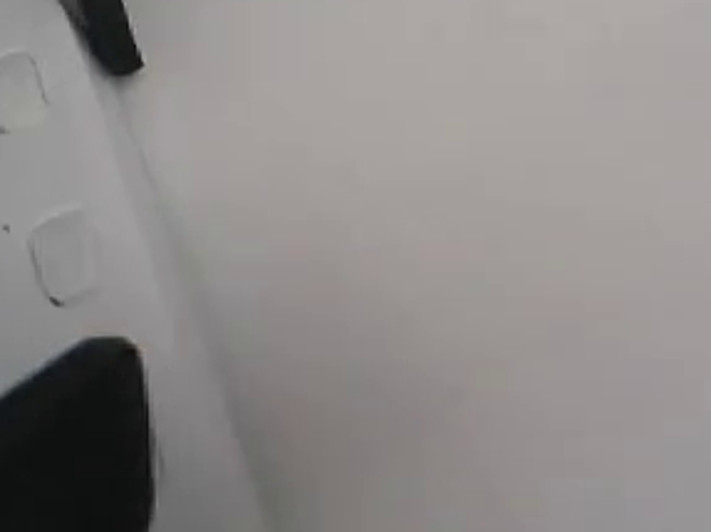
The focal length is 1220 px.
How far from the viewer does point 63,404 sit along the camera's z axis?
104 millimetres

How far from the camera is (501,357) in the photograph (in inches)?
10.19

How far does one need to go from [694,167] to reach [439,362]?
0.234 ft

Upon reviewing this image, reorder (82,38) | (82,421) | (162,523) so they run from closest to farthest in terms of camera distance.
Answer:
(82,421) → (162,523) → (82,38)

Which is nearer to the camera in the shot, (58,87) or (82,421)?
(82,421)

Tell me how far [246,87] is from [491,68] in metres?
0.059

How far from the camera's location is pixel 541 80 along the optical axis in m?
0.279

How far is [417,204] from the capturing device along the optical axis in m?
0.274

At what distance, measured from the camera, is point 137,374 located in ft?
0.399

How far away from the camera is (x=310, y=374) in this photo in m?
0.265

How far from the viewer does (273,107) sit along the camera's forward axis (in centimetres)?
28.8

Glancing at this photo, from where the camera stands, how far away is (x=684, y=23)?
0.909ft

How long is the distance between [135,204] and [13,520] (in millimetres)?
174

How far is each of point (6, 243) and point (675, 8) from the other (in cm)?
15.8

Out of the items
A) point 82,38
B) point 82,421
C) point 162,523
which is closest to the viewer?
point 82,421

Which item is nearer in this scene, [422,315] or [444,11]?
[422,315]

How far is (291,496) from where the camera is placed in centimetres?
25.7

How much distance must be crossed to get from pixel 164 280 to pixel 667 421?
107 millimetres

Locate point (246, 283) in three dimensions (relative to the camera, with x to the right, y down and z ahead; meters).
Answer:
(-0.024, 0.004, 0.274)

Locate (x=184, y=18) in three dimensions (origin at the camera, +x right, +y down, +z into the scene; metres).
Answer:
(-0.042, -0.061, 0.301)

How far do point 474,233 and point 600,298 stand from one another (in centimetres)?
3.1

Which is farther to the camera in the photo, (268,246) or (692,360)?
(268,246)

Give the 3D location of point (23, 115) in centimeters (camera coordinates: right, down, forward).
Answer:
(-7.1, -3.3, 26.9)
